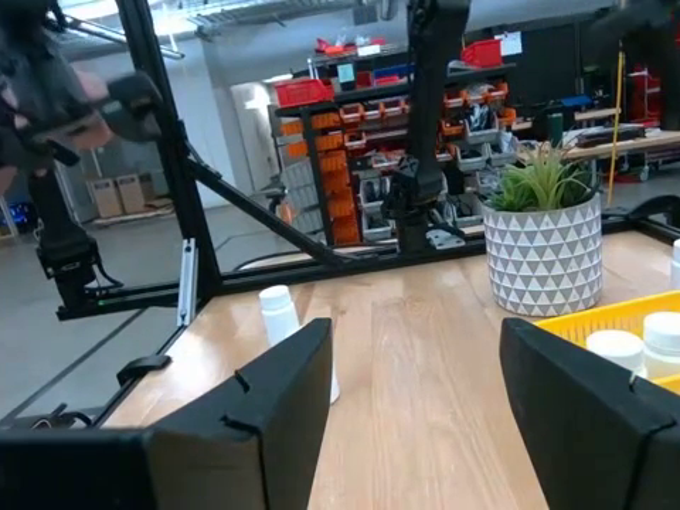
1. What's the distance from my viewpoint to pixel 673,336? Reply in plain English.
Estimated at 12.0 inches.
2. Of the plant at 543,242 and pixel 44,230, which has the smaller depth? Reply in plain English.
Closer: the plant at 543,242
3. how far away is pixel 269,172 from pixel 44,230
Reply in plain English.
Estimated: 177.7 inches.
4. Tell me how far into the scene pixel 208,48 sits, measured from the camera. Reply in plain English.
192.8 inches from the camera.
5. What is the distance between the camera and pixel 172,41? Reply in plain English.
Approximately 193.7 inches.
